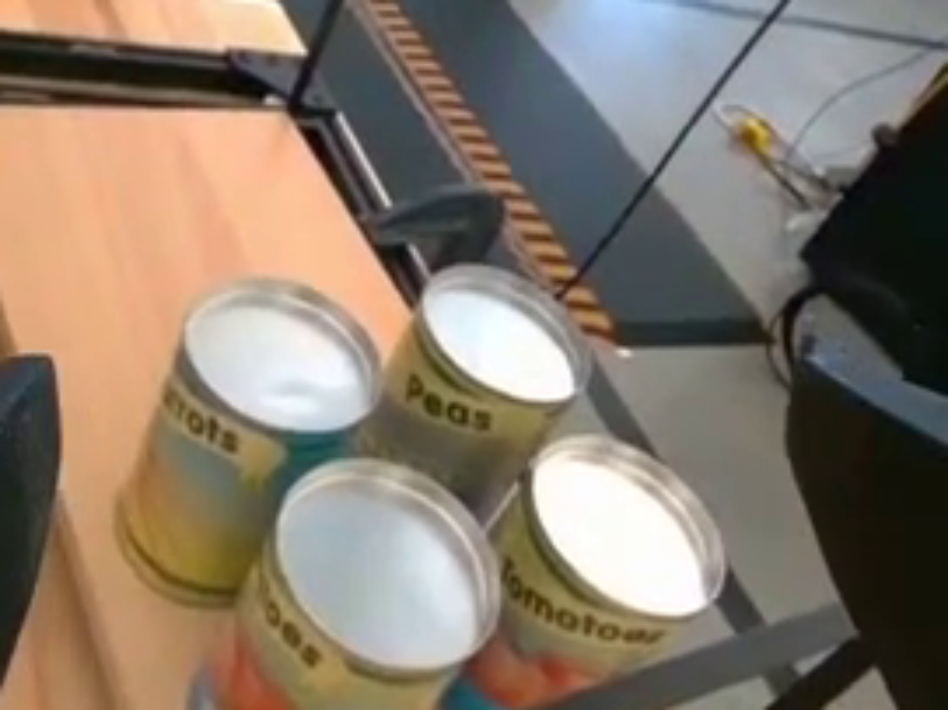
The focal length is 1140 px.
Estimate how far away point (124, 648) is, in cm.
38.0
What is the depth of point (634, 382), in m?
2.07
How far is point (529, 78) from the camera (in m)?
2.80
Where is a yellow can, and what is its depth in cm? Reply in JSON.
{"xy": [487, 372], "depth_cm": 40.0}
